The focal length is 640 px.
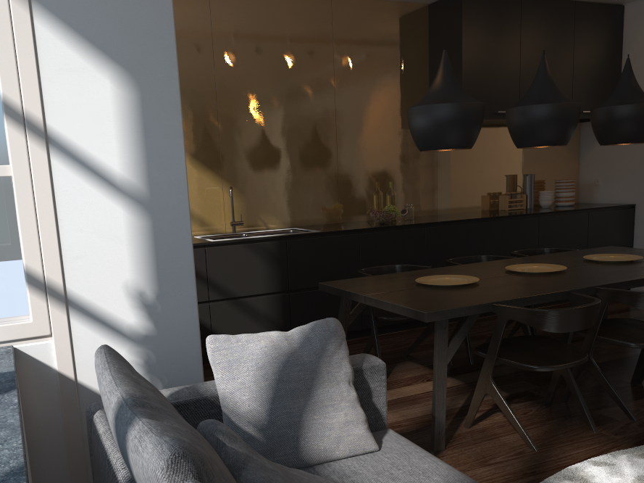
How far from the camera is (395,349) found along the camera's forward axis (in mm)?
4802

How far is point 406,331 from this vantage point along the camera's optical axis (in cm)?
535

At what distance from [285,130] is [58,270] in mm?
3606

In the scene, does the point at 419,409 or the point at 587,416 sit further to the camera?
the point at 419,409

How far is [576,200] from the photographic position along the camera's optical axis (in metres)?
7.11

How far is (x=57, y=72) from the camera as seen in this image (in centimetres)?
207

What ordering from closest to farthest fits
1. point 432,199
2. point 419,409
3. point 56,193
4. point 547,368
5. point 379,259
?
point 56,193 < point 547,368 < point 419,409 < point 379,259 < point 432,199

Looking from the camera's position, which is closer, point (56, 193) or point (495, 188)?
point (56, 193)

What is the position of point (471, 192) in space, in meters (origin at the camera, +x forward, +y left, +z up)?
(6.46, -1.48, 0.48)

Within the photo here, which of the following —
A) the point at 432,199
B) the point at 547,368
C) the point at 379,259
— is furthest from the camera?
the point at 432,199

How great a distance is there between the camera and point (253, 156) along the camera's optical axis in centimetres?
539

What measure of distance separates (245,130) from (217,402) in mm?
3676

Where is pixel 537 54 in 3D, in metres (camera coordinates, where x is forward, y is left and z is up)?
(6.07, -1.95, 1.69)

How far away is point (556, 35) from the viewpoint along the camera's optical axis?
616 cm

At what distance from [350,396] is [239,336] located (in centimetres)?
40

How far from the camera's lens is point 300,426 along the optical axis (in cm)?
187

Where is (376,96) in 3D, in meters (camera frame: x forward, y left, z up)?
(5.88, -0.48, 1.29)

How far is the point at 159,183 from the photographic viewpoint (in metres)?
2.24

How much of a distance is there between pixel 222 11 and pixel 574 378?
3.78 metres

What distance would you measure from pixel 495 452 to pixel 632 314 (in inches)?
129

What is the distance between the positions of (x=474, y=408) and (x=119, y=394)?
2.24 meters

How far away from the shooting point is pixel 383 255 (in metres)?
5.21

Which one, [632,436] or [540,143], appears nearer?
[632,436]
